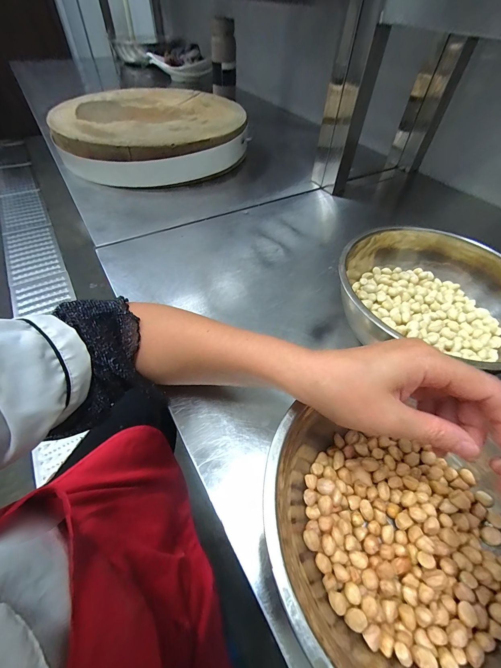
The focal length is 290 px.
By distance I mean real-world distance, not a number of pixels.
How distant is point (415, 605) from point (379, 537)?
4.3 centimetres

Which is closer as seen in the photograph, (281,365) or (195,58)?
(281,365)

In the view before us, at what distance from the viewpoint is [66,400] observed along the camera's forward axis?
23.3cm

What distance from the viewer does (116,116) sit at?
28.23 inches

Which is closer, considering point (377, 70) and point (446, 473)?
point (446, 473)

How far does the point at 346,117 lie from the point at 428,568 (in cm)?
74.3

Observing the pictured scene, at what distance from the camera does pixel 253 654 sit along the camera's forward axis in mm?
725

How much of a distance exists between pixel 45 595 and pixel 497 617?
0.304 metres

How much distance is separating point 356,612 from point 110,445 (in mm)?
466

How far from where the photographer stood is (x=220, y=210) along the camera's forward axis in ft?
1.907

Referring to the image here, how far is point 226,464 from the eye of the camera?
0.901ft

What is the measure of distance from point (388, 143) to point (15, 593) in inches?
39.53

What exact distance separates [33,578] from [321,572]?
197 millimetres

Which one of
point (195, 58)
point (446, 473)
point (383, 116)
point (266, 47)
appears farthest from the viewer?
point (195, 58)

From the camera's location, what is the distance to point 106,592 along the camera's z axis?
0.763 ft

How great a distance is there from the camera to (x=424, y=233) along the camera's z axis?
38.9 cm

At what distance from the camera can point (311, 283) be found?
17.80 inches

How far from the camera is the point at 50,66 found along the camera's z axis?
179.3 cm

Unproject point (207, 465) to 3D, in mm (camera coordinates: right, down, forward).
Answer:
(-41, 126, 274)

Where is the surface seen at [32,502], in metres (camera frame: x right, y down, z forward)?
(-0.164, 0.127, 0.216)

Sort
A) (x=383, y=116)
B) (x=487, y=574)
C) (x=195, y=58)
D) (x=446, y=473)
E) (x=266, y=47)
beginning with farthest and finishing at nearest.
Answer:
(x=195, y=58)
(x=266, y=47)
(x=383, y=116)
(x=446, y=473)
(x=487, y=574)

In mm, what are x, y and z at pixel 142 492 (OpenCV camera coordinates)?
(-190, 280, 506)

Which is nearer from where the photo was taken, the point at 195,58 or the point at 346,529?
the point at 346,529
